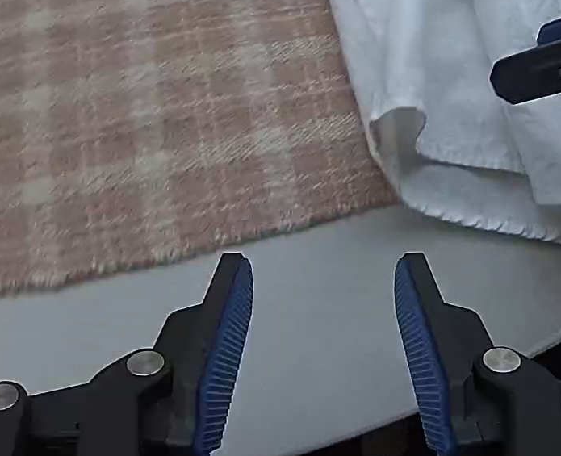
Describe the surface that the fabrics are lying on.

They are lying on a smooth, plain, light grey or white surface with a curved edge.

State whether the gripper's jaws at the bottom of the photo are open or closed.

open

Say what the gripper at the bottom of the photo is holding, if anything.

The gripper isn't holding anything.

What depth does the camera see the pink plaid cloth at pixel (89, 73) at (cm)?

I'd say 19.9 centimeters.

the depth at the spot at pixel (409, 194) (cm)?

The depth is 20.4 centimeters.

how far between the pink plaid cloth at pixel (89, 73) and the spot at pixel (387, 126)
In cm, please.

roughly 13.1 centimeters

please estimate depth for the spot at pixel (355, 215)
In cm, please.

Depth: 20.1 centimeters.

